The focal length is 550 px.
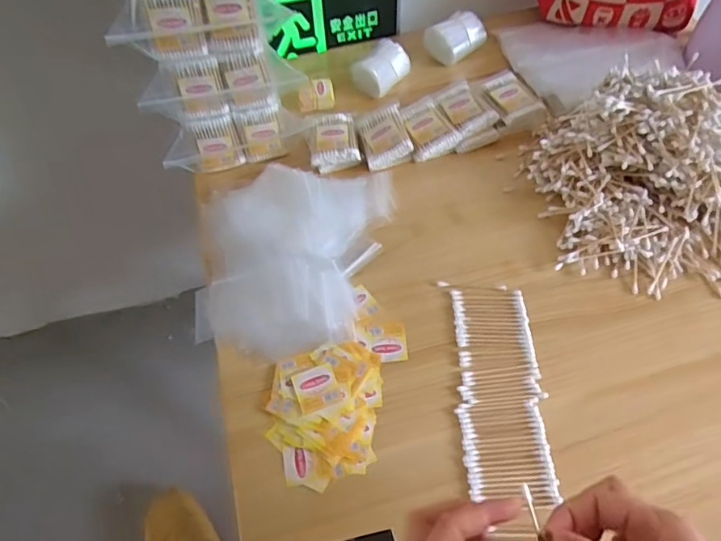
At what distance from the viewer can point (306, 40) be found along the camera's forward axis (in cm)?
81.1

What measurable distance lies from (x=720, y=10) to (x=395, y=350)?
1.984ft

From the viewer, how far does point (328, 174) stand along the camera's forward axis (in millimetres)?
667

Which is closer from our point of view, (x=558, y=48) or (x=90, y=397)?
(x=558, y=48)

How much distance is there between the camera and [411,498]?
45.5 centimetres

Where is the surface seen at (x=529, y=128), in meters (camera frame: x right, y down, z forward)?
(0.215, -0.179, 0.692)

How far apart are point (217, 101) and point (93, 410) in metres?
0.699

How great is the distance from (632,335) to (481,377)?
6.01 inches

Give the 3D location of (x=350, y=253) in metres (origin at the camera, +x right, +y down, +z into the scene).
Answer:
(-0.011, -0.018, 0.594)

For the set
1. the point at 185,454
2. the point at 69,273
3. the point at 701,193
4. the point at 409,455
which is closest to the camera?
the point at 409,455

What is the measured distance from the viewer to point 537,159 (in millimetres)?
636

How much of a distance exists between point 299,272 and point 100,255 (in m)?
1.123

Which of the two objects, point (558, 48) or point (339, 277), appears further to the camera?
point (558, 48)

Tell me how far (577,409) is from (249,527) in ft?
0.979

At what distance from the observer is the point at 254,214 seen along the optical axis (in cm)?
61.4

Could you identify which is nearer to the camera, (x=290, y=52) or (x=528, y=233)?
(x=528, y=233)

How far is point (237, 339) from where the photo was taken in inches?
21.59

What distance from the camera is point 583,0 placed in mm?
765

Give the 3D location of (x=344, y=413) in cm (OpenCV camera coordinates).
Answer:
(-1.4, 12.9, 49.4)

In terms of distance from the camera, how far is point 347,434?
48.6 centimetres

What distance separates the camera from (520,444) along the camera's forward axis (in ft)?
1.544

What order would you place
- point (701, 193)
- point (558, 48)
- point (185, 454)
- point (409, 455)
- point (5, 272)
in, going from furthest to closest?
point (5, 272) > point (185, 454) > point (558, 48) > point (701, 193) > point (409, 455)

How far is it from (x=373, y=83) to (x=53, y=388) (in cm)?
83.8
